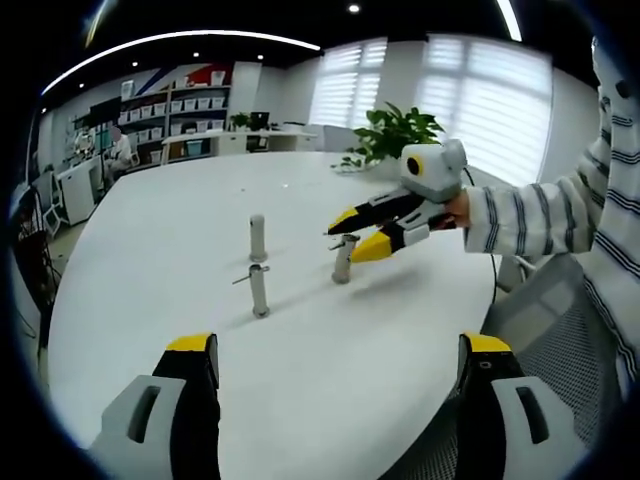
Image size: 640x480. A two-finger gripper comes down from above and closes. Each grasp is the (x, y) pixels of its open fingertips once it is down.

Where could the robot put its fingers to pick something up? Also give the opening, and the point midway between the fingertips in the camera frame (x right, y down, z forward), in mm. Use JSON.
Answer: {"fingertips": [[243, 238], [272, 237]], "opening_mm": 41, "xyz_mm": [-105, -10, 278]}

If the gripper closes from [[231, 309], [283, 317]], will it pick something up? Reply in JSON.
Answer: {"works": false, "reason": "misses"}

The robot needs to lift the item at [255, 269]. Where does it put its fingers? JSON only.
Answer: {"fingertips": [[247, 283], [272, 296]]}

